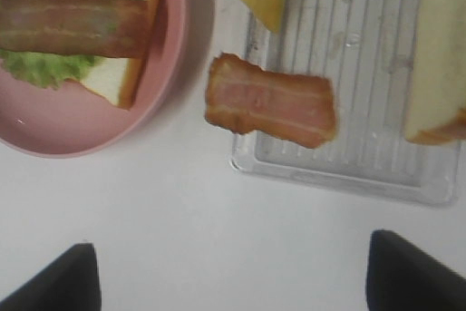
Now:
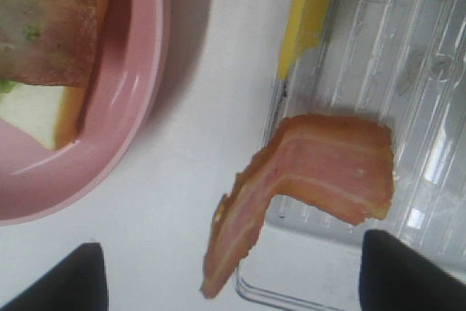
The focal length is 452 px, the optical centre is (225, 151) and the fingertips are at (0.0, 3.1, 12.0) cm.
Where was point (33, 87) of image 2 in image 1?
[109, 62]
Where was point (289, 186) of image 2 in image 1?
[269, 125]
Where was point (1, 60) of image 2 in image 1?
[92, 44]
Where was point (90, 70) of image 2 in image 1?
[143, 51]
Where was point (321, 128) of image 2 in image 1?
[284, 82]
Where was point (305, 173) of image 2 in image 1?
[278, 116]
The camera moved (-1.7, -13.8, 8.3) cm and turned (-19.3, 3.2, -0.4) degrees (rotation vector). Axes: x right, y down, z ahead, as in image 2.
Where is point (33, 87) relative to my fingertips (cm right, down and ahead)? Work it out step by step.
In image 1: (109, 62)
Lens distortion: small
With the camera's turn undone = (109, 62) rotated by (19.3, -3.2, 0.4) degrees = (64, -119)
Shift in y = -119 − 87 = -206 px
Pixels from centre = -119 − 151 = -270 px
Depth = (focal length × move down − pixels from centre × move ahead) / shift = (452 × (-13.8) − (-270) × 8.3) / (-206) = (-6237.6 − (-2241)) / (-206) = -3996.6 / (-206) = 19.4 cm
Right of the camera = (x − centre x) × depth / focal length = (33 − 225) × 19.4 / 452 = -8.2 cm
Down from the camera = (y − centre y) × depth / focal length = (87 − 151) × 19.4 / 452 = -2.7 cm
From the fingertips = (right, down, depth) − fingertips = (-8.2, -2.7, 19.4) − (0.0, 3.1, 12.0) = (-8.2, -5.8, 7.4) cm
Would closing now pinch that exact spot? no
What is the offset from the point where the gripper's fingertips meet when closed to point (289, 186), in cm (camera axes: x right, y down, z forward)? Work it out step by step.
In image 1: (269, 125)
Lens distortion: small
With the camera's turn undone = (269, 125) rotated by (19.3, -3.2, 0.4) degrees = (247, -36)
Shift in y = -36 − 186 = -222 px
Pixels from centre = -36 − 151 = -187 px
Depth = (focal length × move down − pixels from centre × move ahead) / shift = (452 × (-13.8) − (-187) × 8.3) / (-222) = (-6237.6 − (-1552.1)) / (-222) = -4685.5 / (-222) = 21.1 cm
Right of the camera = (x − centre x) × depth / focal length = (289 − 225) × 21.1 / 452 = 3.0 cm
Down from the camera = (y − centre y) × depth / focal length = (186 − 151) × 21.1 / 452 = 1.6 cm
From the fingertips = (right, down, depth) − fingertips = (3.0, 1.6, 21.1) − (0.0, 3.1, 12.0) = (3.0, -1.5, 9.1) cm
Would closing now pinch that exact spot? no
